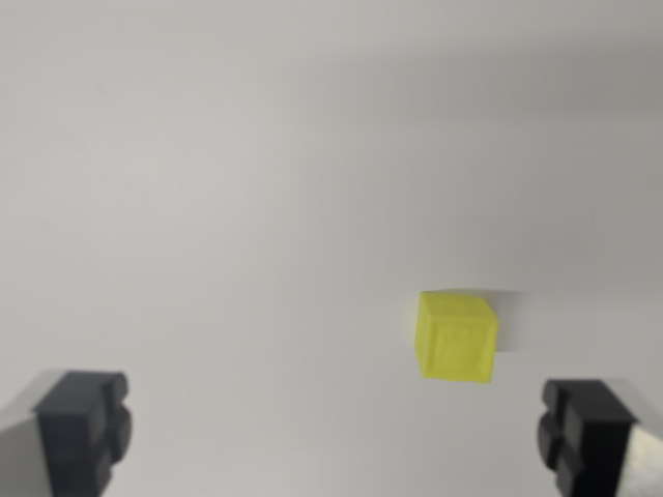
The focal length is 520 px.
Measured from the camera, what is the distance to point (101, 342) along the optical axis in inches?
18.81

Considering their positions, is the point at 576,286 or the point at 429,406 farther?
the point at 429,406

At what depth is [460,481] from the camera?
506 mm

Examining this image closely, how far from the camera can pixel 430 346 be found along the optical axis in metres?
0.41

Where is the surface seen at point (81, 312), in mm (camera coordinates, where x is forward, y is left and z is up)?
(471, 230, -55)

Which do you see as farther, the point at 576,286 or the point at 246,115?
the point at 576,286

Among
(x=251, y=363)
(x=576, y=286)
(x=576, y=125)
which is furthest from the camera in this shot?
(x=251, y=363)

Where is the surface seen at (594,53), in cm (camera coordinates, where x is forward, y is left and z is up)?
(39.7, -19.1, 14.8)

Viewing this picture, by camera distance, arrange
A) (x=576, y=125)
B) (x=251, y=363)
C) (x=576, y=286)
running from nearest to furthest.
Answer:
(x=576, y=125), (x=576, y=286), (x=251, y=363)

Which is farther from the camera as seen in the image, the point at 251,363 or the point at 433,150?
the point at 251,363

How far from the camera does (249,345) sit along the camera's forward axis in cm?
47.3

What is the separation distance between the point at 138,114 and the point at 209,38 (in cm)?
8.4

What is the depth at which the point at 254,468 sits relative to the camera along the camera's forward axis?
0.51 meters

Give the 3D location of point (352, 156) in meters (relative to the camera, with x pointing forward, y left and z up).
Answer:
(0.424, -0.011, 0.076)

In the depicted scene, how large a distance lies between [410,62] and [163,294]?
28.5 centimetres

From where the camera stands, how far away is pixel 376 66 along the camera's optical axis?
405 mm

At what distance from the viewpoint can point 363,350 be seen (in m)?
0.47

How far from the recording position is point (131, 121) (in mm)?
425

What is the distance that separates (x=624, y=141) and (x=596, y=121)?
28 millimetres

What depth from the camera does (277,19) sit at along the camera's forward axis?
399mm

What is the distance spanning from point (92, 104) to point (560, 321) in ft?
1.41

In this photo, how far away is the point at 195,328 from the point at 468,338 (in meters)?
0.24

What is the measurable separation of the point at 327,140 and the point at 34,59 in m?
0.24
